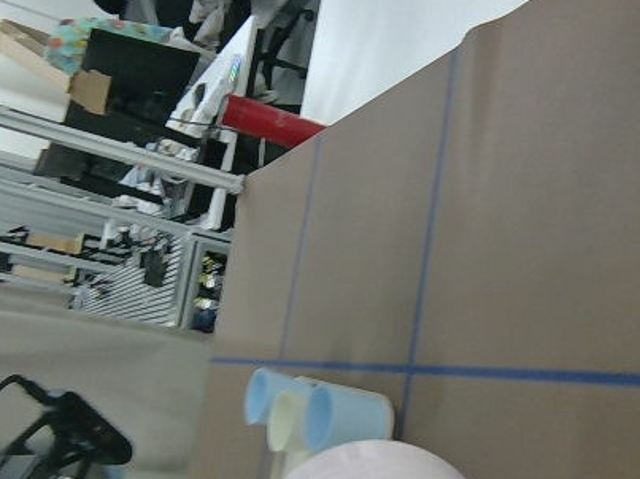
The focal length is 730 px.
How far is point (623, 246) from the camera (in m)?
0.60
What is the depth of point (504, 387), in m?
0.69
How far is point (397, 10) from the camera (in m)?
1.34
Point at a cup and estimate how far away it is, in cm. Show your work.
Location: (345, 414)
Endpoints: (305, 417), (393, 417)
Size in pixels = 393 - 305 = 88 px
Actual size ≈ 10.3 cm
Depth = focal length × actual size / size in pixels = 730 × 10.3 / 88 = 85.4 cm
